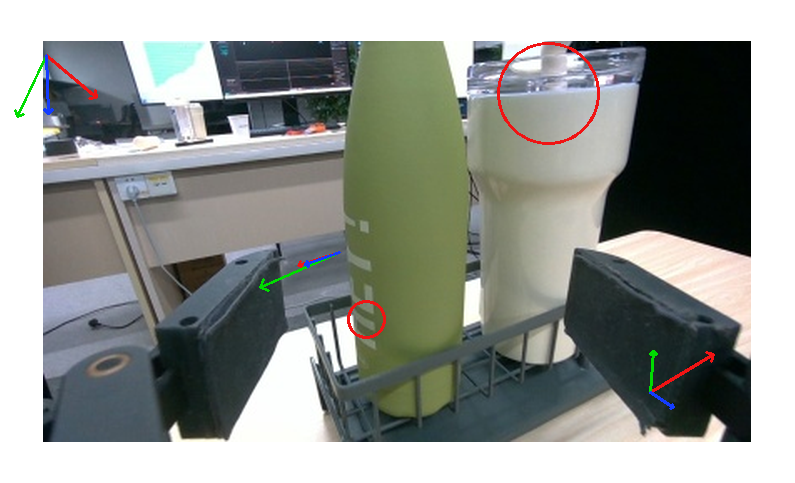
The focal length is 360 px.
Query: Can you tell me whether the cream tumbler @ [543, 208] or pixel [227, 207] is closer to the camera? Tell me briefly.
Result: Going with the cream tumbler @ [543, 208].
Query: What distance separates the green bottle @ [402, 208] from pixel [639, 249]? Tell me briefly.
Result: Around 21.2 inches.
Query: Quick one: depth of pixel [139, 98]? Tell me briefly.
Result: The depth is 142.0 inches.
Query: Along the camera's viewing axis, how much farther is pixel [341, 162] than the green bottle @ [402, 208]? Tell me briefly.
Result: That's about 52.6 inches.
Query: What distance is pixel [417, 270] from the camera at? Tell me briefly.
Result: Approximately 7.4 inches.
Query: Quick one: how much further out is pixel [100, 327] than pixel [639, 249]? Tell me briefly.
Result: Pixel [100, 327] sits 41.1 inches further back.
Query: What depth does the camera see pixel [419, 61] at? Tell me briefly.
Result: About 6.2 inches.
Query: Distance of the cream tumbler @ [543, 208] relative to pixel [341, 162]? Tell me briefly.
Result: Somewhere around 53.7 inches.
